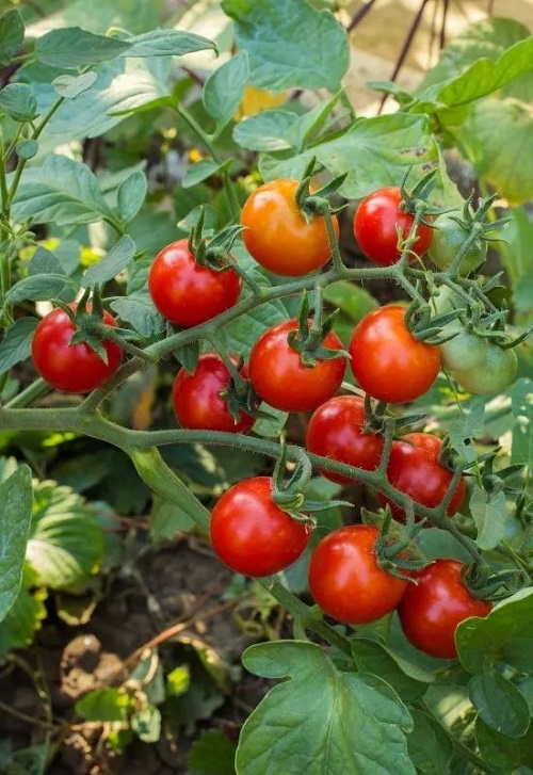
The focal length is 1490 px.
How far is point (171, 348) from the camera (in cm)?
47.8
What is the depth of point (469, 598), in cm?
49.4
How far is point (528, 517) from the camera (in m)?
0.512
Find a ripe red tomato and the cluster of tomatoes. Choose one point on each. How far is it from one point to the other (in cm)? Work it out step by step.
Ripe red tomato: at (255, 530), depth ~ 46.1 cm
Cluster of tomatoes: at (302, 391), depth ~ 46.0 cm
Difference across the image ~ 4.5 cm
Depth difference = 46.1 - 46.0 = 0.1 cm
Total distance = sqrt(difference across the image**2 + depth difference**2) = sqrt(4.5**2 + 0.1**2) = 4.5 cm
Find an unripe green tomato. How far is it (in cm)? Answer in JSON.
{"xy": [489, 372], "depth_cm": 45.6}
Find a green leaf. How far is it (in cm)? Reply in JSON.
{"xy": [366, 154], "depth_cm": 55.2}
